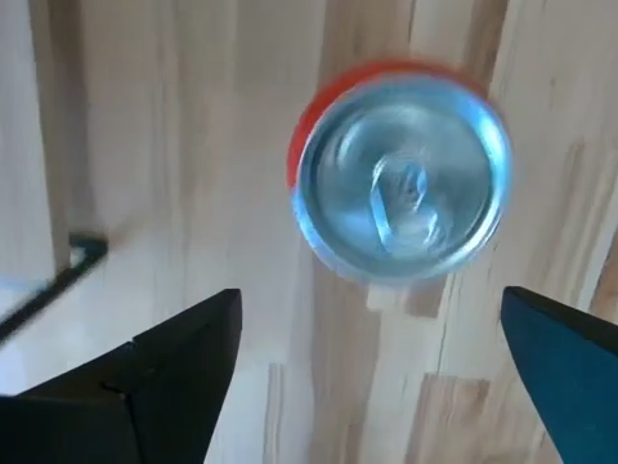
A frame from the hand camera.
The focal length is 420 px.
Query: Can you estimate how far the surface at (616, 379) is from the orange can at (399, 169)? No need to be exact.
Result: Just about 63 mm.
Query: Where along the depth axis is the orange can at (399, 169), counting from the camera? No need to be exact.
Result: Maybe 105 mm.
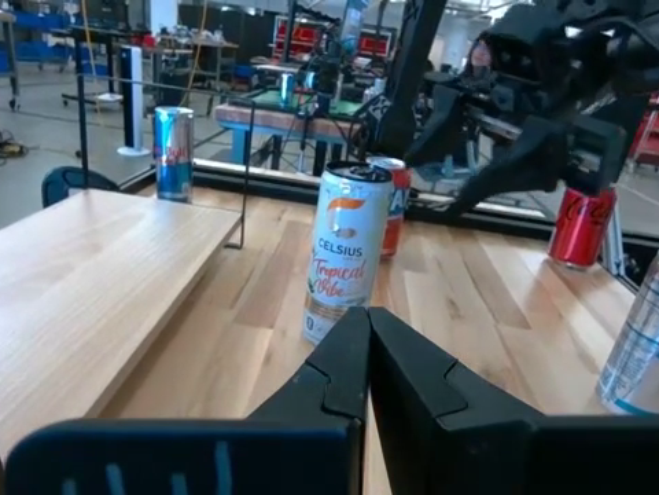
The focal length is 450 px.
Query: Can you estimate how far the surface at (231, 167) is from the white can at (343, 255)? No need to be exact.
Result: Just about 560 mm.
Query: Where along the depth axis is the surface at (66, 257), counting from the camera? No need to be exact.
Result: Maybe 386 mm.
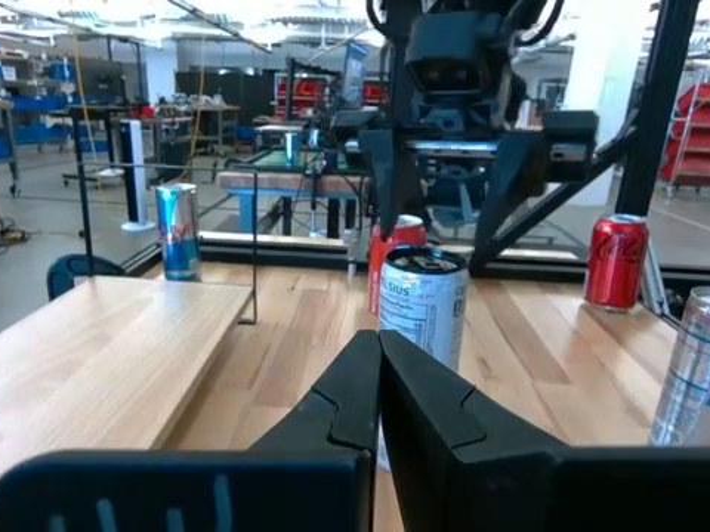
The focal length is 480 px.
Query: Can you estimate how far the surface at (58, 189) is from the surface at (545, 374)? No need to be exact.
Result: Just about 5694 mm.
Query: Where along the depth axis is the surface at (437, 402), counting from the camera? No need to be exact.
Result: Maybe 71 mm.
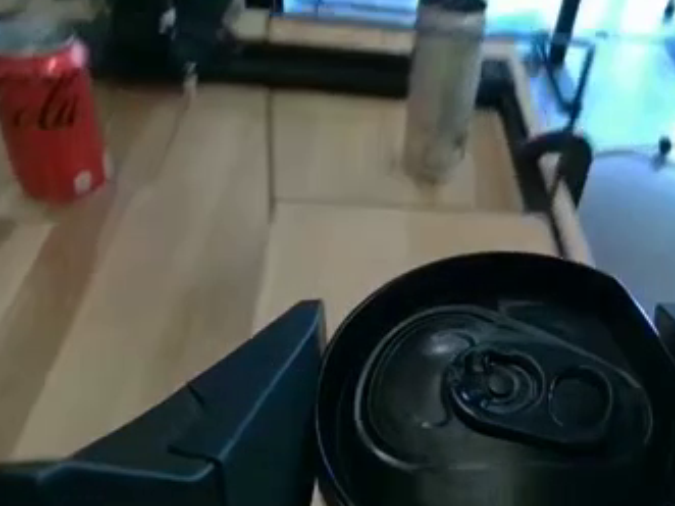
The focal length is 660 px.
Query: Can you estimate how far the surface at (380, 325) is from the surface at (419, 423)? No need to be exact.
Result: Just about 18 mm.
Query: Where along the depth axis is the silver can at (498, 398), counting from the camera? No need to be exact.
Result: Maybe 92 mm.
